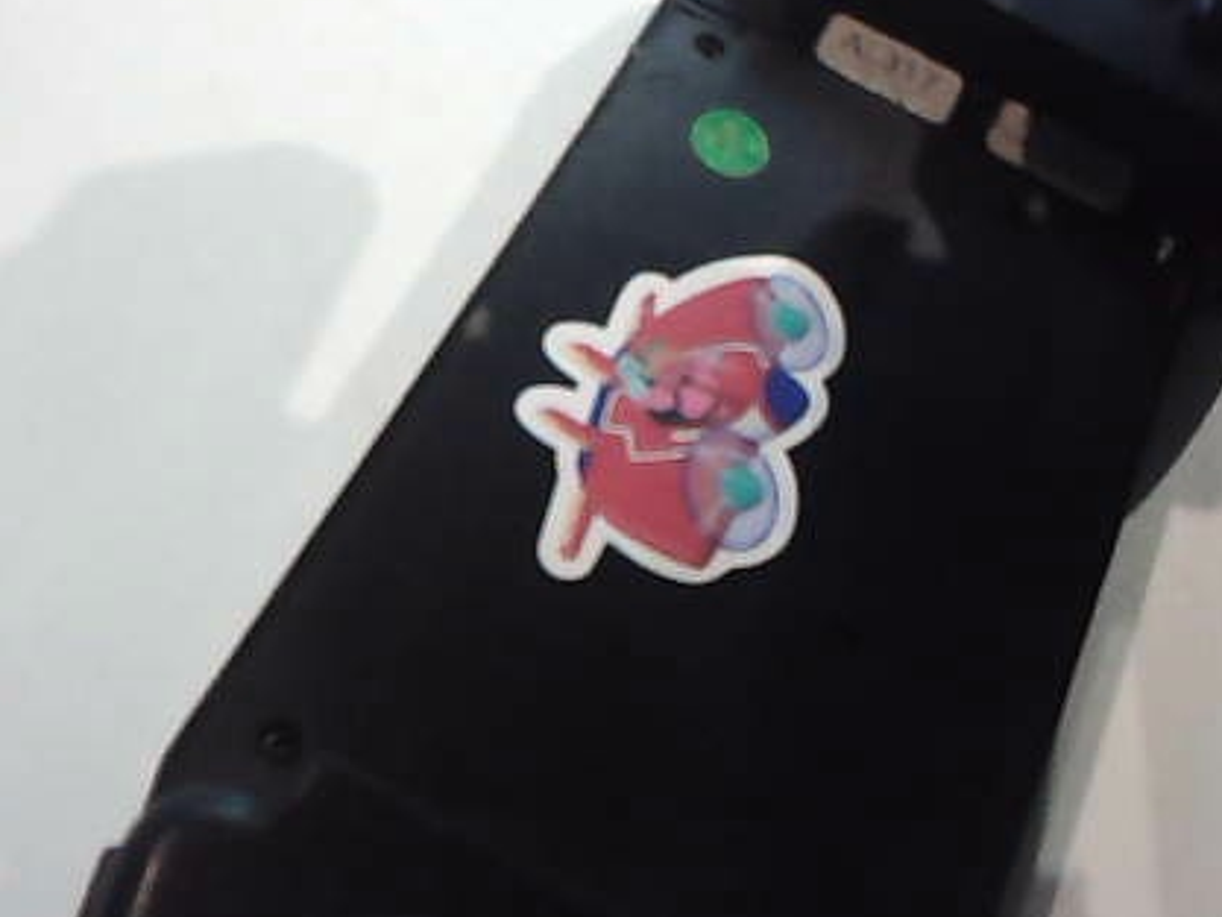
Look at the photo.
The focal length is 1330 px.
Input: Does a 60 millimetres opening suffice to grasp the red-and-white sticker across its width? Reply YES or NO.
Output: YES
